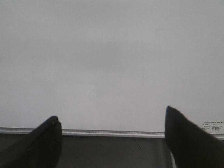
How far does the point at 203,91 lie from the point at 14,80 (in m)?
0.401

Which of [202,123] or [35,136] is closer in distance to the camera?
[35,136]

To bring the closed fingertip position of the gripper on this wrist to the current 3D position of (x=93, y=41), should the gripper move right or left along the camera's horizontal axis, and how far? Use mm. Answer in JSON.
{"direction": "left", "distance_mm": 35}

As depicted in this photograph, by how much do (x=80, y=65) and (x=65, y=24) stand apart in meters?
0.083

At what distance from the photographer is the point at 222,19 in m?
0.307

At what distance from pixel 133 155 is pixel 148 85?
851 mm

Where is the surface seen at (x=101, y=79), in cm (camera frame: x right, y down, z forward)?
(-1.9, -0.1, 36.1)

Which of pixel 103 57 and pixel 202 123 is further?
pixel 202 123

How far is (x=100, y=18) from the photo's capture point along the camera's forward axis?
12.05 inches

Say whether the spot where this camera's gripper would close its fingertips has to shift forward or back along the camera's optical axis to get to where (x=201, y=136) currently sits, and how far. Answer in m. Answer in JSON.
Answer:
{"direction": "back", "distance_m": 0.035}

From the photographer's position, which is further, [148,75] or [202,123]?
[202,123]

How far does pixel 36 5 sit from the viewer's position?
0.979 ft

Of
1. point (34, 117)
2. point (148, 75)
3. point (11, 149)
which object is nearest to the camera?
point (11, 149)

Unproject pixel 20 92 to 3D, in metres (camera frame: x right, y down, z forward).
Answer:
(-0.199, 0.028, 0.381)

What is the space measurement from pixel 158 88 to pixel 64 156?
0.920 metres

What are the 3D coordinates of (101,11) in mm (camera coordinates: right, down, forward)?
(-16, -118, 302)

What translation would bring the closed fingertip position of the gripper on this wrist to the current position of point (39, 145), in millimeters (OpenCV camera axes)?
(-38, 0, -31)

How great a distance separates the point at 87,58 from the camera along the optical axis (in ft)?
1.116

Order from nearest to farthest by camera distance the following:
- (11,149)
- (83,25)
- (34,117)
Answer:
(11,149) < (83,25) < (34,117)

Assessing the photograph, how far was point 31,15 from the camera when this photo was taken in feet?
1.001

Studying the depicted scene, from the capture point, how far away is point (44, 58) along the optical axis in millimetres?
342

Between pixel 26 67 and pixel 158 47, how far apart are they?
10.44 inches

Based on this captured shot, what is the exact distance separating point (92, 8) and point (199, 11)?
0.608ft

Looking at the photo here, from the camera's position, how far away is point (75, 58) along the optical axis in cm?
34.0

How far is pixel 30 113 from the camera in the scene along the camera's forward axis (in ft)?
1.341

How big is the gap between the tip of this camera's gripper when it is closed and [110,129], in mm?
324

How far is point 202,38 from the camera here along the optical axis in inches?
12.65
